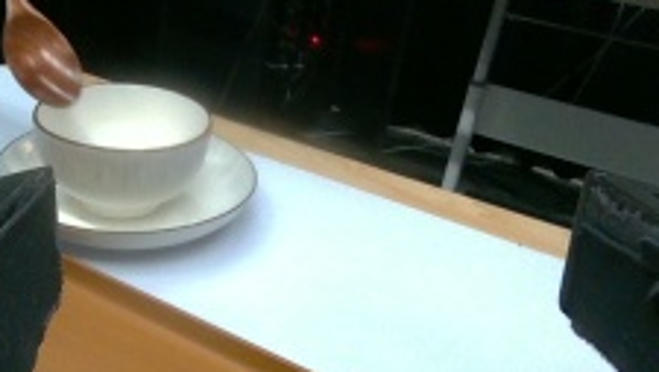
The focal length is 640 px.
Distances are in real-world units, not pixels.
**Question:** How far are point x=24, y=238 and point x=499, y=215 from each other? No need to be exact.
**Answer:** Roughly 53 cm

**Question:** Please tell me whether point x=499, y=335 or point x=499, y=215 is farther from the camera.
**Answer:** Point x=499, y=215

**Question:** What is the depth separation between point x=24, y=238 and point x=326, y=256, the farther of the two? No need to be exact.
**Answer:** Roughly 35 cm

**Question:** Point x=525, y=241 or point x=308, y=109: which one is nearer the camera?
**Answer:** Point x=525, y=241

